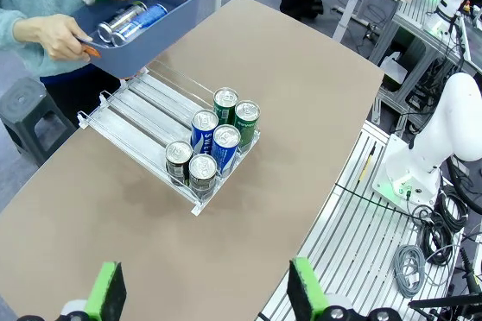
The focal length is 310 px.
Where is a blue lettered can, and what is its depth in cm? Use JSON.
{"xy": [225, 135], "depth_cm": 58.4}
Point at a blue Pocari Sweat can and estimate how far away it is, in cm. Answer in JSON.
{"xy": [156, 11], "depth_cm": 63.8}
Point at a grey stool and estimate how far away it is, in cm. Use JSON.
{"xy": [26, 103], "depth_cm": 133.1}
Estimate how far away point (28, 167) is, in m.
1.621
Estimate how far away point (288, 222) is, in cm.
66.5
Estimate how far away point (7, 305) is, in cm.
126.3
